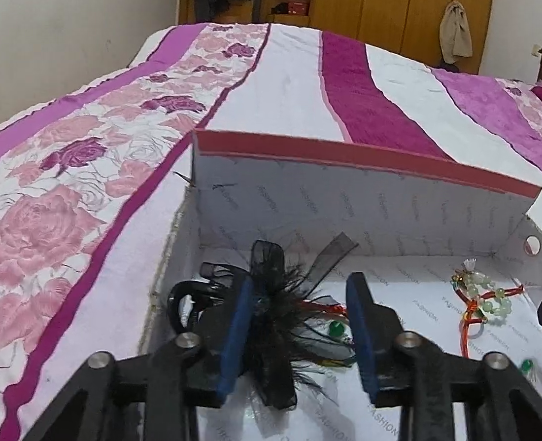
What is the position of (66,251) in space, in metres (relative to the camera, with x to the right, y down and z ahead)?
(-0.150, 0.024, 0.184)

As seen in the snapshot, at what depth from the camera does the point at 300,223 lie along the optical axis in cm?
19.9

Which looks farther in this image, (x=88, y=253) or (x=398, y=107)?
(x=398, y=107)

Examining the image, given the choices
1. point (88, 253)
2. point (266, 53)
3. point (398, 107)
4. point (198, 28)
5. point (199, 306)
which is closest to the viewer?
point (199, 306)

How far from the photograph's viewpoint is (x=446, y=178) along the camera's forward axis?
6.86 inches

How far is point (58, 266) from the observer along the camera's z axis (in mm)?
172

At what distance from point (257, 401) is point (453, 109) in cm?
90.9

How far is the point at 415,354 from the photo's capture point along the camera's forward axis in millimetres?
67

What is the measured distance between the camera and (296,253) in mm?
212

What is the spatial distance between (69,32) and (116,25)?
0.512 meters

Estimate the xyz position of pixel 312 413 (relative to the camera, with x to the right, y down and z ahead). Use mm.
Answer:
(17, 91, 121)

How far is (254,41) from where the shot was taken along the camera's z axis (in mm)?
917

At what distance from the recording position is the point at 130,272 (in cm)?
17.8

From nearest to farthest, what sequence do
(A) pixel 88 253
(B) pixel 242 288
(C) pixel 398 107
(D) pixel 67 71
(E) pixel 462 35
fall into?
(B) pixel 242 288, (A) pixel 88 253, (C) pixel 398 107, (D) pixel 67 71, (E) pixel 462 35

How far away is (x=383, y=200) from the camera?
0.616 ft

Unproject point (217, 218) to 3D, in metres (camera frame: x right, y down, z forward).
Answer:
(-0.035, -0.001, 0.194)

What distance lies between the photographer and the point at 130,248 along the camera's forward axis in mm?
194

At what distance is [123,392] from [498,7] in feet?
9.836

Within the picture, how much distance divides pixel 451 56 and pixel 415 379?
2714 mm

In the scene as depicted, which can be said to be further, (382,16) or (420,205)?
(382,16)

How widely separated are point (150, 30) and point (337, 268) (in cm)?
276.0

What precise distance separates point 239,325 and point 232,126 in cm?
34.8

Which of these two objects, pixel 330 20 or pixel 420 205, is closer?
pixel 420 205
